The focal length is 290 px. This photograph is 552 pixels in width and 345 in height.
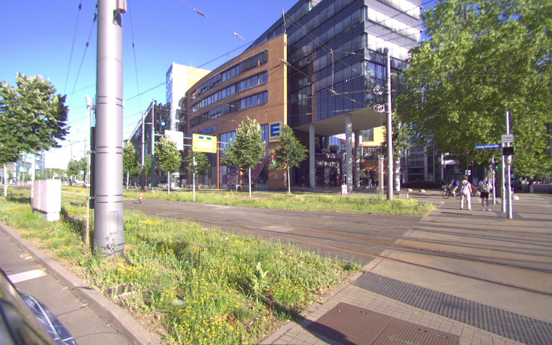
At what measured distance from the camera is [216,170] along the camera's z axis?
5602cm

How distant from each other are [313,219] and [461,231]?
538 cm

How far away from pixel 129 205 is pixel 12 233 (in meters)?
12.8

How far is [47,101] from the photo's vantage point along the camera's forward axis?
1283cm

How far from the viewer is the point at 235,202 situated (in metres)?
20.6

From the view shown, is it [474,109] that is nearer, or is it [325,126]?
[474,109]

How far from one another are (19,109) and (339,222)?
13558 mm

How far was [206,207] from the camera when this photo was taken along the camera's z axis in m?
18.9

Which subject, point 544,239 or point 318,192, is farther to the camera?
point 318,192

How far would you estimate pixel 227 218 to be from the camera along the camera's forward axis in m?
13.1

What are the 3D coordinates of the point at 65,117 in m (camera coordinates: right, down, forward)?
(-9.26, -2.35, 12.91)

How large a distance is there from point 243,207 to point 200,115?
48.4m

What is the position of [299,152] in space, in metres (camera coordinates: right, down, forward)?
(3.26, -2.17, 33.33)

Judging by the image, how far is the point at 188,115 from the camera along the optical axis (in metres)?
70.1

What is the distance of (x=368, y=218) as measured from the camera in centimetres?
1276

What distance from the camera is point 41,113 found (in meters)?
12.1

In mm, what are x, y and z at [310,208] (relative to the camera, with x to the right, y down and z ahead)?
(2342, 2178, 17178)

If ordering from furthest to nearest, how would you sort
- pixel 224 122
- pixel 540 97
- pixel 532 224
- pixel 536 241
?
pixel 224 122 → pixel 540 97 → pixel 532 224 → pixel 536 241

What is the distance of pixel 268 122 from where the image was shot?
4525 centimetres

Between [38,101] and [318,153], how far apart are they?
40223mm

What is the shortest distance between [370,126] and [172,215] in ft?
125

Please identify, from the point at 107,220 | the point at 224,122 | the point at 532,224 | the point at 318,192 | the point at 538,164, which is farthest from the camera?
the point at 224,122

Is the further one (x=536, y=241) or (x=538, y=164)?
(x=538, y=164)
